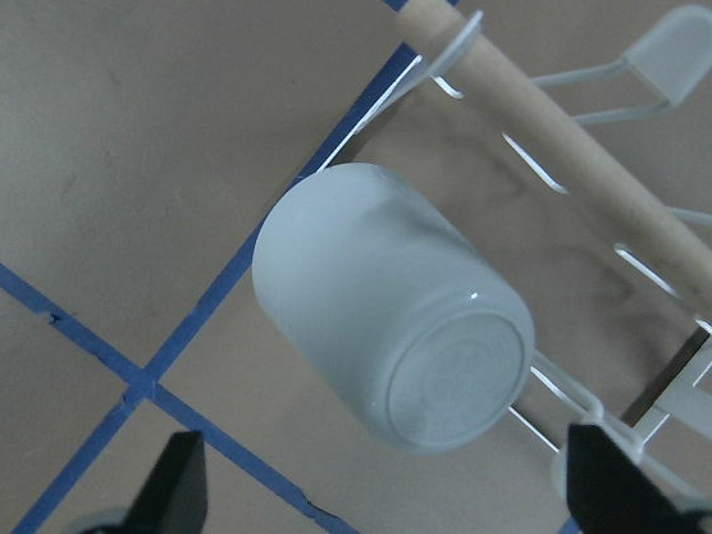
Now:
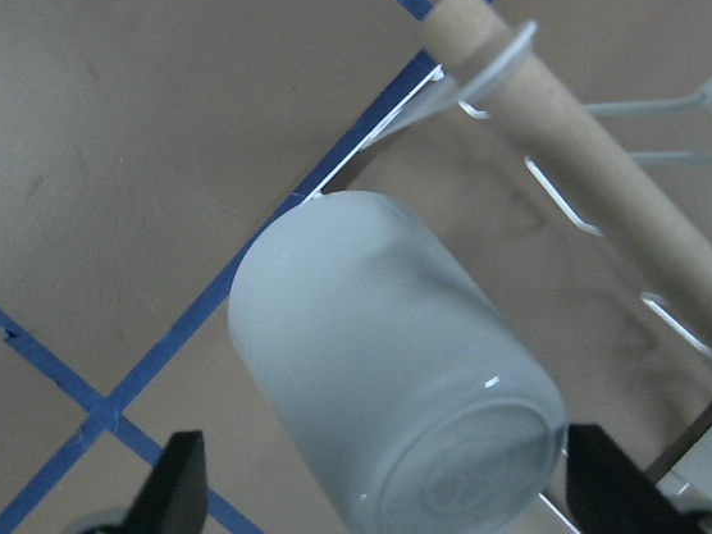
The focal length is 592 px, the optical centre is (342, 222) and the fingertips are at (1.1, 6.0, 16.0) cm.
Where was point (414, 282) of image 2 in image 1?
[405, 228]
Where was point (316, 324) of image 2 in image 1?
[329, 269]
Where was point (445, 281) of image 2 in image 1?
[429, 226]
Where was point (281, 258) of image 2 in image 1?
[296, 221]
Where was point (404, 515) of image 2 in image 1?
[408, 408]
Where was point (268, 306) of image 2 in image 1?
[287, 260]
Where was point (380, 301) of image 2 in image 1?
[379, 245]
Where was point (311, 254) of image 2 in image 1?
[321, 215]
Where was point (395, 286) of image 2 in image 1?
[389, 232]
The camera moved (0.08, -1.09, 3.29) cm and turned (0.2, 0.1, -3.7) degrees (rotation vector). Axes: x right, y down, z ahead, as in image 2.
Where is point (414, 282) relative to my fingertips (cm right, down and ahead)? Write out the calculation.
In image 1: (405, 228)
Lens distortion: small
Corrected for the turn = (405, 228) rotated by (-0.2, -0.1, 3.7) degrees = (403, 234)
Disparity in y = 234 - 282 = -48 px
Pixels from centre = 234 - 222 = 12 px
Depth = (focal length · move down - pixels from centre · move ahead) / disparity = (592 · (-1.09) - 12 · 3.29) / (-48) = (-645.28 - 39.48) / (-48) = -684.76 / (-48) = 14.3 cm
Right of the camera = (x - centre x) · depth / focal length = (414 - 342) · 14.3 / 592 = 1.7 cm
Down from the camera = (y - centre y) · depth / focal length = (282 - 222) · 14.3 / 592 = 1.4 cm
From the fingertips = (right, down, depth) - fingertips = (1.7, 1.4, 14.3) - (1.1, 6.0, 16.0) = (0.6, -4.6, -1.7) cm
Between the fingers? no
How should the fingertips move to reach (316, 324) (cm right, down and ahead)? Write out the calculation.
In image 1: (329, 269)
Lens distortion: small
Corrected for the turn = (329, 269) rotated by (-0.2, -0.1, 3.7) degrees = (325, 270)
Disparity in y = 270 - 324 = -54 px
Pixels from centre = 270 - 222 = 48 px
Depth = (focal length · move down - pixels from centre · move ahead) / disparity = (592 · (-1.09) - 48 · 3.29) / (-54) = (-645.28 - 157.92) / (-54) = -803.2 / (-54) = 14.9 cm
Right of the camera = (x - centre x) · depth / focal length = (316 - 342) · 14.9 / 592 = -0.7 cm
Down from the camera = (y - centre y) · depth / focal length = (324 - 222) · 14.9 / 592 = 2.6 cm
From the fingertips = (right, down, depth) - fingertips = (-0.7, 2.6, 14.9) - (1.1, 6.0, 16.0) = (-1.8, -3.4, -1.1) cm
Between the fingers? no
